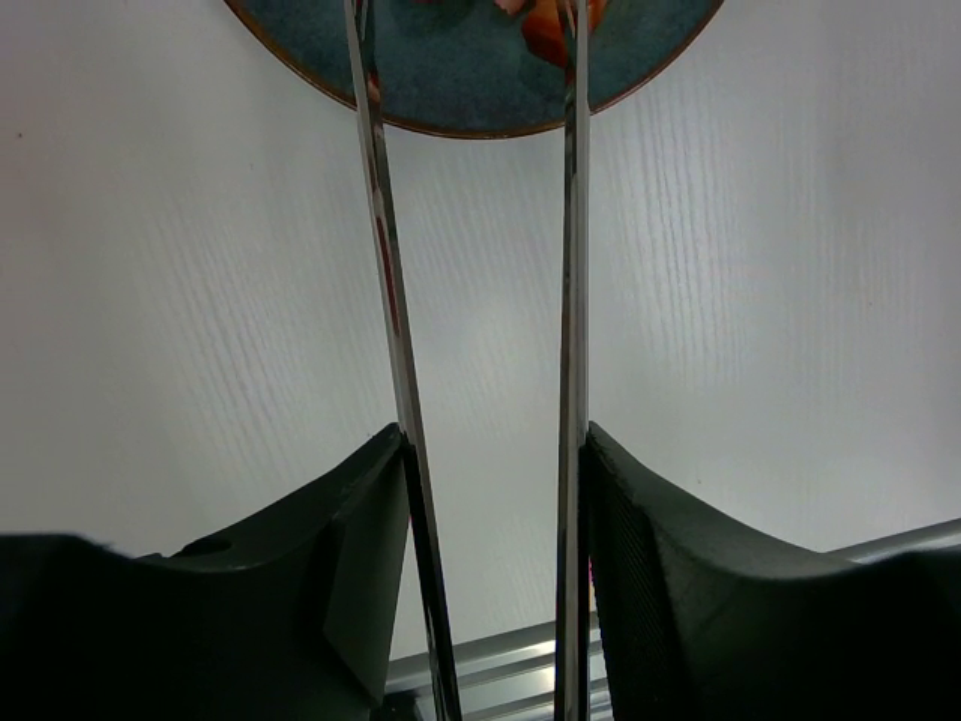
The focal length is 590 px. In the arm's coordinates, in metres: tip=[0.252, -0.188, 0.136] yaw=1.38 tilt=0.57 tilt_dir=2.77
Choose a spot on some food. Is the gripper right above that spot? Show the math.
Food: pixel (542, 30)
Going straight down, the gripper lands at: (464, 320)
Offset right in the picture ≈ 0.028 m
Offset up in the picture ≈ 0.112 m
Picture right, in the arm's axes = (cos(yaw), sin(yaw)) = (cos(1.38), sin(1.38)) = (0.190, 0.982)
Picture up, in the arm's axes = (-sin(yaw), cos(yaw)) = (-0.982, 0.190)
Move = offset right × picture right + offset up × picture up = 0.028 × (0.190, 0.982) + 0.112 × (-0.982, 0.190) = (-0.105, 0.049) m
New position = tip + move = (0.252, -0.188) + (-0.105, 0.049) = (0.147, -0.139) m
Distance to move = √((-0.105)² + 0.049²) = 0.116 m
Lined up (within 0.02 m)? 0.116 ≥ 0.02, so no
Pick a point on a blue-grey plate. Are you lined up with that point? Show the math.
Blue-grey plate: pixel (461, 75)
Going straight down, the gripper lands at: (464, 320)
Offset right in the picture ≈ 0.000 m
Offset up in the picture ≈ 0.100 m
Picture right, in the arm's axes = (cos(yaw), sin(yaw)) = (cos(1.38), sin(1.38)) = (0.190, 0.982)
Picture up, in the arm's axes = (-sin(yaw), cos(yaw)) = (-0.982, 0.190)
Move = offset right × picture right + offset up × picture up = 0.000 × (0.190, 0.982) + 0.100 × (-0.982, 0.190) = (-0.098, 0.019) m
New position = tip + move = (0.252, -0.188) + (-0.098, 0.019) = (0.154, -0.169) m
Distance to move = √((-0.098)² + 0.019²) = 0.100 m
Lined up (within 0.02 m)? 0.100 ≥ 0.02, so no
